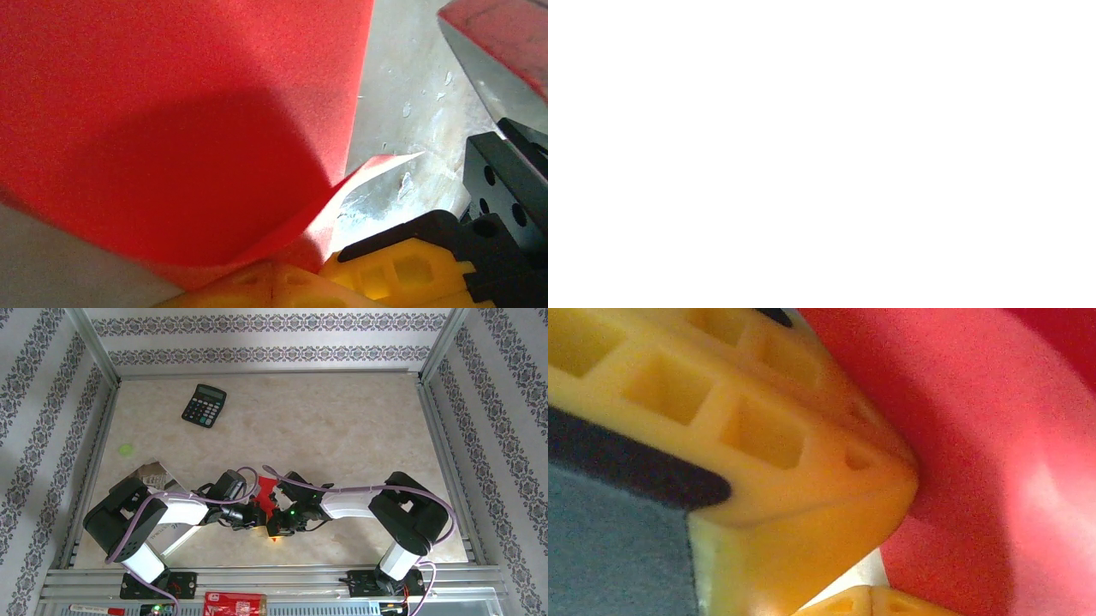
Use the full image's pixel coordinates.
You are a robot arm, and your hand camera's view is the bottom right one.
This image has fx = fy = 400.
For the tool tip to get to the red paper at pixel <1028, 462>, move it 0.022 meters right, 0.048 meters up and 0.020 meters back.
